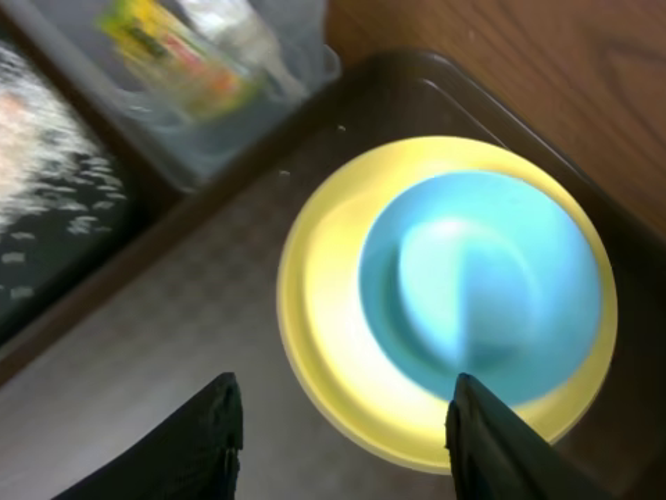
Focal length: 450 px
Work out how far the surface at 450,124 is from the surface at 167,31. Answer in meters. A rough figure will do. Around 0.20 meters.
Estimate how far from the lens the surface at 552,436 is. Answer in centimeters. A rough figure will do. Around 23 centimeters.
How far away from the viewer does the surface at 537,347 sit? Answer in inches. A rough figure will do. The surface at 537,347 sits about 9 inches away.
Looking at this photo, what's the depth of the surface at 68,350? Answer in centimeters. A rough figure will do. It's roughly 27 centimeters from the lens.
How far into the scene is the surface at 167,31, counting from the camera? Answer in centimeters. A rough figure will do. 30 centimeters, roughly.
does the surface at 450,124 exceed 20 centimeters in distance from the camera yes
